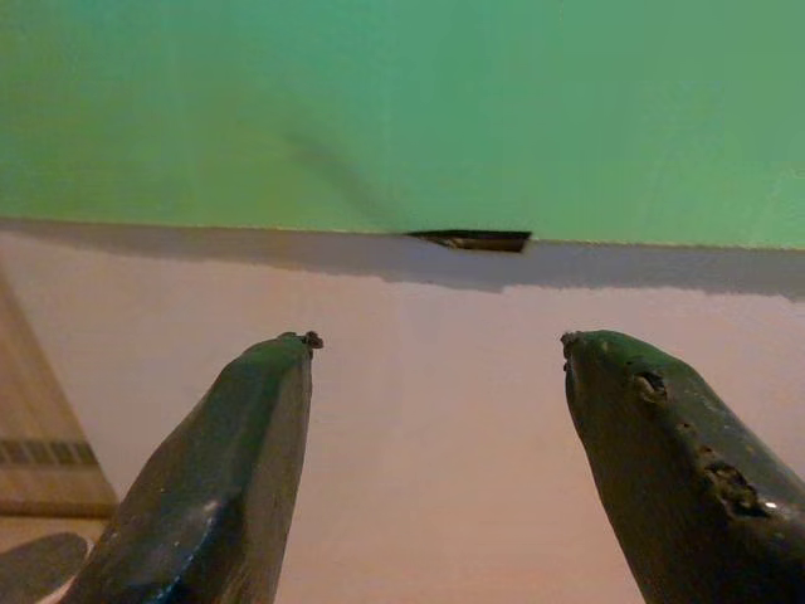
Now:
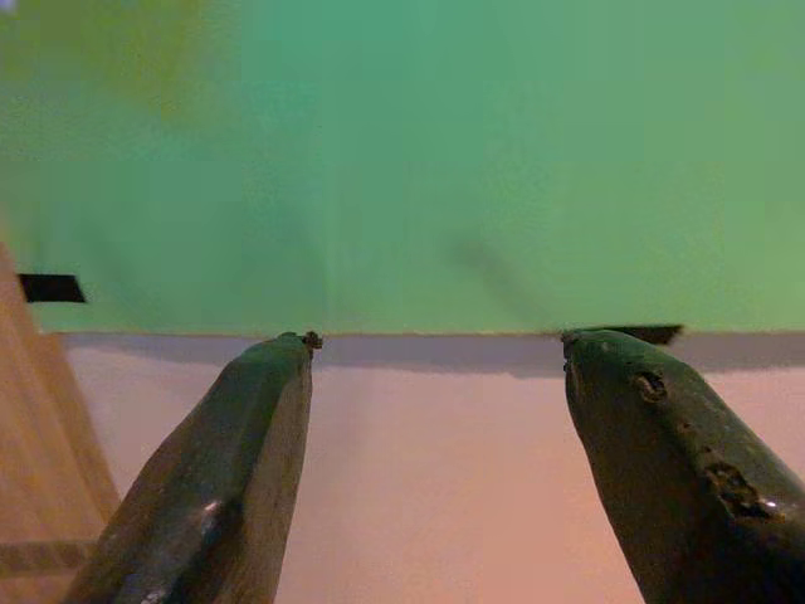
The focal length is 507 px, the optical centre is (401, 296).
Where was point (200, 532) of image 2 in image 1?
on the gripper
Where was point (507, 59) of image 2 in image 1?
out of view
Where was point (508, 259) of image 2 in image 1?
[348, 161]
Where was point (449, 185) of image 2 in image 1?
[283, 88]
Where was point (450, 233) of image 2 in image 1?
[292, 134]
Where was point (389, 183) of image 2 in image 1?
[230, 86]
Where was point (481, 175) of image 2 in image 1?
[309, 79]
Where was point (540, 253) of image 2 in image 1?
[376, 155]
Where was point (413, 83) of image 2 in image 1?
out of view
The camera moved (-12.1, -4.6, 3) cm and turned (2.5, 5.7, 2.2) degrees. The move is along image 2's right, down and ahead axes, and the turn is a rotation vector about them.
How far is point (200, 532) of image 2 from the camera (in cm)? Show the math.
Match in image 1: it moves with the camera, so can't triangulate
Depth by eye ≈ 5.5 cm
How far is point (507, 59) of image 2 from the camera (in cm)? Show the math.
Match in image 1: out of view, so can't triangulate
Depth by eye ≈ 22.2 cm
